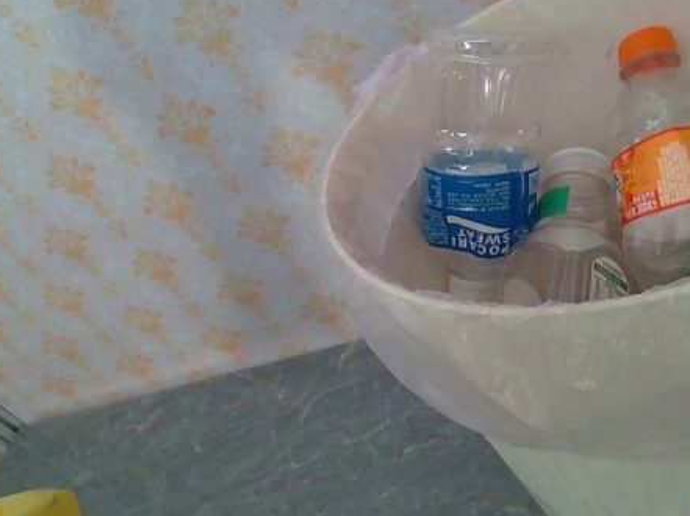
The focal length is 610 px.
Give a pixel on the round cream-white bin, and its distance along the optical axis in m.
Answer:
(614, 371), 0.174 m

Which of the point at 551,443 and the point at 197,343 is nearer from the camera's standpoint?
the point at 551,443

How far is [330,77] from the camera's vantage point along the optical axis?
1.641ft

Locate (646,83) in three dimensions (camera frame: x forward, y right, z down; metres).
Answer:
(0.334, 0.168, -0.097)

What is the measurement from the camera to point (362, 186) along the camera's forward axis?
32.1 cm

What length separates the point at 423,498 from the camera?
0.490 metres

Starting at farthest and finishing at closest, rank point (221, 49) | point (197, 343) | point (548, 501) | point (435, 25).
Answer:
point (197, 343) → point (221, 49) → point (435, 25) → point (548, 501)

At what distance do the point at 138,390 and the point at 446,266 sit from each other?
0.582 meters

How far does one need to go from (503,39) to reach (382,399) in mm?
355

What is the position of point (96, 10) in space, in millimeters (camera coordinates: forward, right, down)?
(494, -192, -192)

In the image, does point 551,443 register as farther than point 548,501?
No

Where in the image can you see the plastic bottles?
(481, 191)

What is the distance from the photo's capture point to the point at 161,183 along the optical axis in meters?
0.598

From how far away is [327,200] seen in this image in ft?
0.937

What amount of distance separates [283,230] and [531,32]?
0.322 meters

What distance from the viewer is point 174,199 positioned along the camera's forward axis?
608mm

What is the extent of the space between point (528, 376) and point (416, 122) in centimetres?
20.6

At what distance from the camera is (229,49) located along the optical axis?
0.499 metres

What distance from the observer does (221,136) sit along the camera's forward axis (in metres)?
0.553
